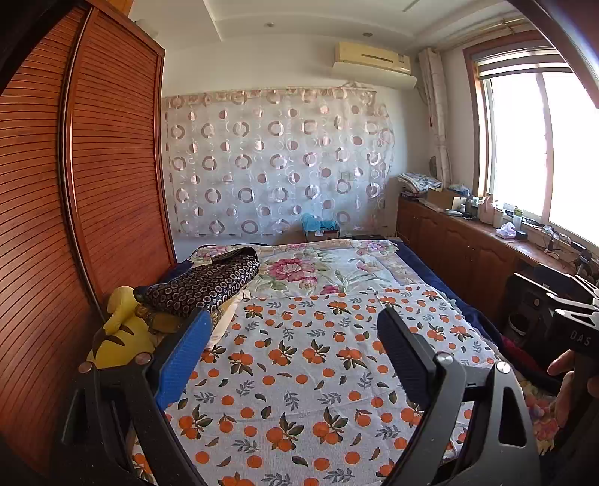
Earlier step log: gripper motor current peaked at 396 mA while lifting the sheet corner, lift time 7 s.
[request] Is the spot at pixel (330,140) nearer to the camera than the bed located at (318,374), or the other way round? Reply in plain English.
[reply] The bed located at (318,374) is nearer.
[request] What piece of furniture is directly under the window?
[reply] a long wooden cabinet
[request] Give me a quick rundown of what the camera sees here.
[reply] It's a bedroom with a large bed covered in floral and orange-print sheets, with wooden louvred doors on the left. A patterned curtain hangs on the back wall near a wall-mounted air conditioner, and a cluttered wooden cabinet runs under the window on the right. Black gripper parts show at the bottom, and part of a hand is visible at the right edge.
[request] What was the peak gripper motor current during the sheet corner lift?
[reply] The gripper motor current peaked at 396 mA.
